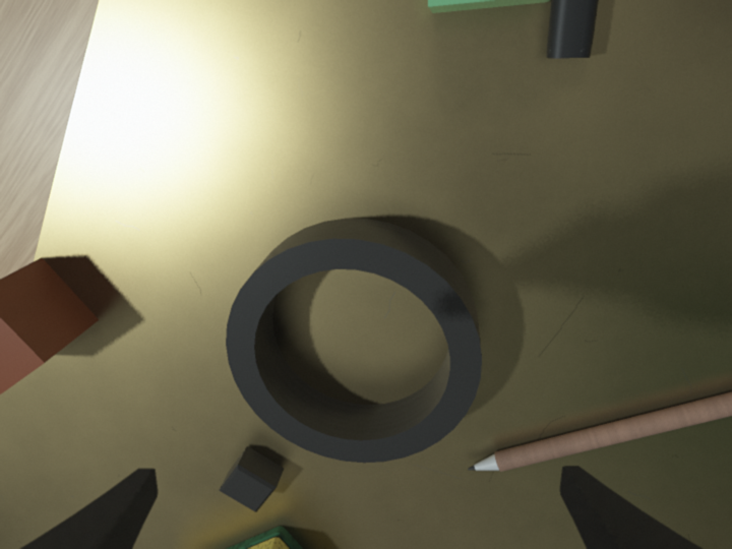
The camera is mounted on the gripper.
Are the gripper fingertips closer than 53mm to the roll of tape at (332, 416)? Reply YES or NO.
NO
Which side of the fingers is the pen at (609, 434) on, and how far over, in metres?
0.103m to the right
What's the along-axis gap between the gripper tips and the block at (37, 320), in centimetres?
10.1cm
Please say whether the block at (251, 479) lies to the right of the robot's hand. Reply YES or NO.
NO
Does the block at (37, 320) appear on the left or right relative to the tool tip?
left
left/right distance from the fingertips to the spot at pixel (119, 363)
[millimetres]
113mm to the left
